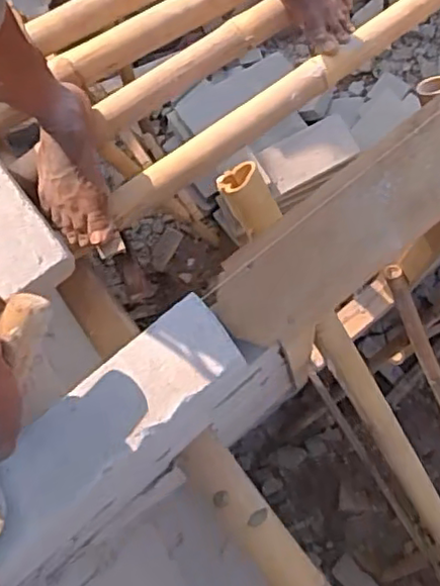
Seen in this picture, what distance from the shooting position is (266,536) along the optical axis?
0.935 m

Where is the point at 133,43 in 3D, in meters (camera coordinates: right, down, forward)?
(-0.144, -0.413, 1.007)

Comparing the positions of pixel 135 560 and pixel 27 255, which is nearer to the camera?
pixel 27 255

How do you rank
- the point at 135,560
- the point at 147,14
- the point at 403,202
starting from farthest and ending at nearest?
the point at 135,560
the point at 147,14
the point at 403,202

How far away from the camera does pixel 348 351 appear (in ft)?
3.562

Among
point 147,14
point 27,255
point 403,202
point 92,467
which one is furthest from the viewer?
point 147,14

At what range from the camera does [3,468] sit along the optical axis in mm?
580

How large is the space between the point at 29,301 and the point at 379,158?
38.5 centimetres

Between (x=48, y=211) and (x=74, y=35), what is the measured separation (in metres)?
0.319

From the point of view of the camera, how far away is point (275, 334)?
642 mm

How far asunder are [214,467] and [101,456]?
369 mm

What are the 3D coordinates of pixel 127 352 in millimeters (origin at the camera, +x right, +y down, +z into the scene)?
(-79, 48, 593)

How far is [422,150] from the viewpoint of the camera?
0.651 m

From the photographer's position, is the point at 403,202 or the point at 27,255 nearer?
the point at 403,202

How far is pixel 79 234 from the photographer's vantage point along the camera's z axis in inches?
36.26

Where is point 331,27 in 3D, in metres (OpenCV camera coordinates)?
(0.181, -0.437, 0.961)

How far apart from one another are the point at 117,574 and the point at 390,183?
92.5 centimetres

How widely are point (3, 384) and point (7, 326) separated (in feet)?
0.163

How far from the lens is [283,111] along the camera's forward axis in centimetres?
99.5

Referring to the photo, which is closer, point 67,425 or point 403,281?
point 67,425

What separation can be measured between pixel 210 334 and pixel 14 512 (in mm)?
205

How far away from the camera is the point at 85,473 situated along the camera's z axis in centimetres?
58.3

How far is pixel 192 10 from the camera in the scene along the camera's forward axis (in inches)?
40.26
